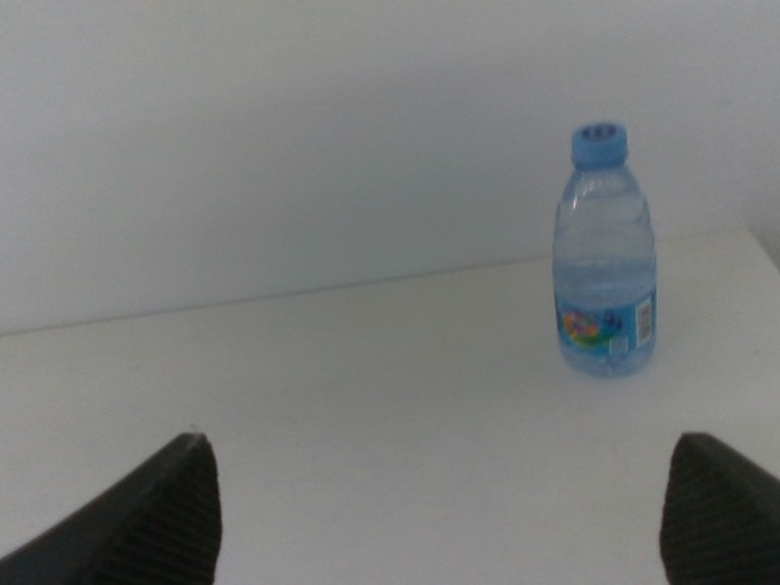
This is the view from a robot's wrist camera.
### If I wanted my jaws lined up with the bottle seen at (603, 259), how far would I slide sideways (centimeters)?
right 11.8 centimeters

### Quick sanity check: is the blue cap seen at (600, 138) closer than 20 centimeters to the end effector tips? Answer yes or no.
no

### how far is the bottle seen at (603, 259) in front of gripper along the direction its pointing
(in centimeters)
33.7 centimeters

